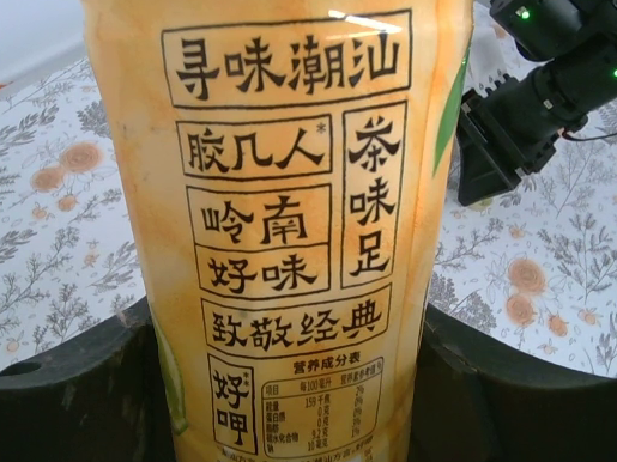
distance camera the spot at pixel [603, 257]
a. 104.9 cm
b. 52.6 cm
b
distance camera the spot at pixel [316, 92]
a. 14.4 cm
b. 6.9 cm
b
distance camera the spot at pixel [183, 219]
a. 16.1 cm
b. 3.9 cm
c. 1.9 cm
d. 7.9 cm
d
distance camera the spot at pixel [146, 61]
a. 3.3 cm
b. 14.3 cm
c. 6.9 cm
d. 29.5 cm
c
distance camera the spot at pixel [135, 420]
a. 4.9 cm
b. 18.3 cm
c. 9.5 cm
c
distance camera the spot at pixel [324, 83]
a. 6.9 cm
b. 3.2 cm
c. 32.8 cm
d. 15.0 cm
a
